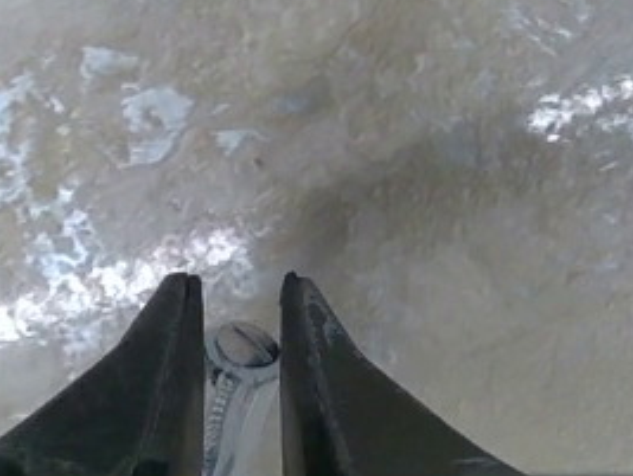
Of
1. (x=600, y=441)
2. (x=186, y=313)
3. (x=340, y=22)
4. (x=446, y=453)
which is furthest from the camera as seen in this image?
(x=600, y=441)

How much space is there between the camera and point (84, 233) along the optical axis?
181 mm

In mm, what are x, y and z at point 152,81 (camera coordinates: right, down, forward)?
(-30, -29, 168)

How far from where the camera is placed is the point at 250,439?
0.198 metres

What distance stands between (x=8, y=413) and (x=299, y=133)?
0.295 ft

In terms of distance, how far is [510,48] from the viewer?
16.0 centimetres

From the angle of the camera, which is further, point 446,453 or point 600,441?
point 600,441

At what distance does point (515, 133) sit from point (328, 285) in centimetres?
4.5

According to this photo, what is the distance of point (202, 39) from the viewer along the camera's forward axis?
0.164 meters

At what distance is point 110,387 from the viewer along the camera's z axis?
0.096 m

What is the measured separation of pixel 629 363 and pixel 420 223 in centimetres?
4.8

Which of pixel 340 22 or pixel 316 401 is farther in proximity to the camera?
pixel 340 22

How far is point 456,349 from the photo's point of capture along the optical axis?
18.2 cm

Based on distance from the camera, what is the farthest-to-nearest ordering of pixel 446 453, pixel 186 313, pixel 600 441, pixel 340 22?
1. pixel 600 441
2. pixel 340 22
3. pixel 186 313
4. pixel 446 453

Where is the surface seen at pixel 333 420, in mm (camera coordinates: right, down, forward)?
(1, 17, 90)

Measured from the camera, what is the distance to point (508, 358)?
0.596ft

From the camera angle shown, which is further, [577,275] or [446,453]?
[577,275]

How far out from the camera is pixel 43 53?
168 mm

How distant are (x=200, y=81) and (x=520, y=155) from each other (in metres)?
0.058

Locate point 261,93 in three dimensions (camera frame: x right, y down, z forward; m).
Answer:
(-0.010, -0.026, 0.167)

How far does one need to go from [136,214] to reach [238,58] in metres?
0.037

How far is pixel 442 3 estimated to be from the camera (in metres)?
0.158
